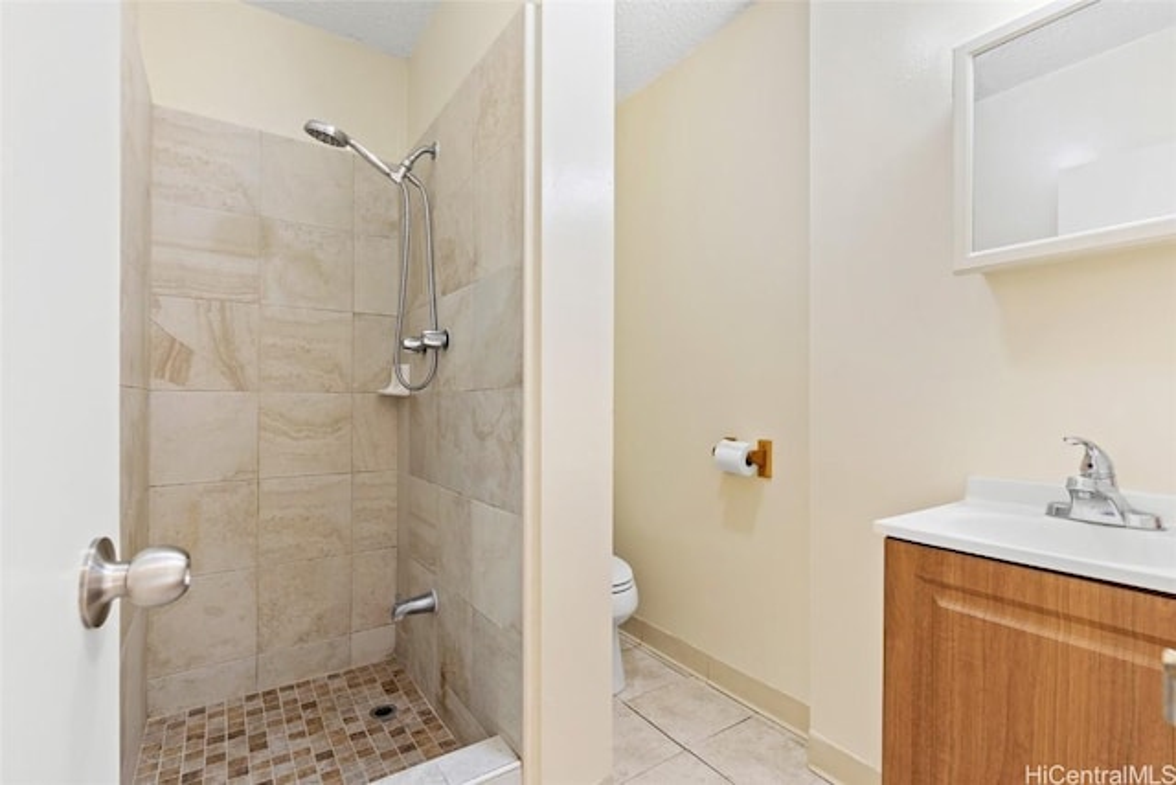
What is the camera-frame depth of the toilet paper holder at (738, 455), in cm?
181.6
